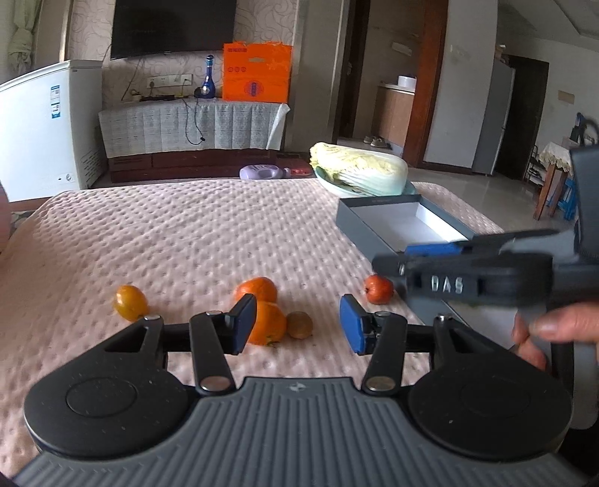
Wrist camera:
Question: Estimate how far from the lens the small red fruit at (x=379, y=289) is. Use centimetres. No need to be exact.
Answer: 27 cm from the camera.

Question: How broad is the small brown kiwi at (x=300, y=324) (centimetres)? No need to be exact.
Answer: 2 cm, roughly.

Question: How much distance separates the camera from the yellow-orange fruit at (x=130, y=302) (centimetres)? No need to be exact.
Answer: Estimated at 21 cm.

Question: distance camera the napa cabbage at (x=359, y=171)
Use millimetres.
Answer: Roughly 501 mm from the viewpoint.

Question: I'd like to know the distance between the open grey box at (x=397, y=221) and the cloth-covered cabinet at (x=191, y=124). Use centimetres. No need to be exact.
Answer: Best guess: 150 cm.

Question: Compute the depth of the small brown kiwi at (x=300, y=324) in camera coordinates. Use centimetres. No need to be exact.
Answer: It's roughly 23 cm from the lens.

